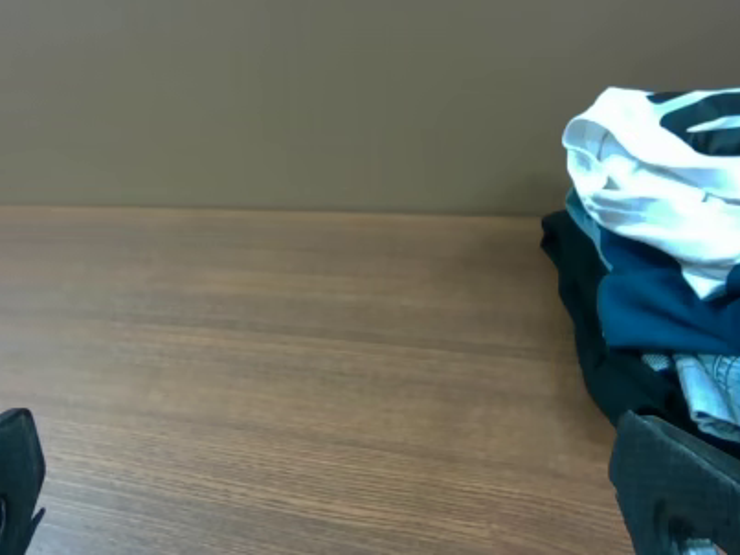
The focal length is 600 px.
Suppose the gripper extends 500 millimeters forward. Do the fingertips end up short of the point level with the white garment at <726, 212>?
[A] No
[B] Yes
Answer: A
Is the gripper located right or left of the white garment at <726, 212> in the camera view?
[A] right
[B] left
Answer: B
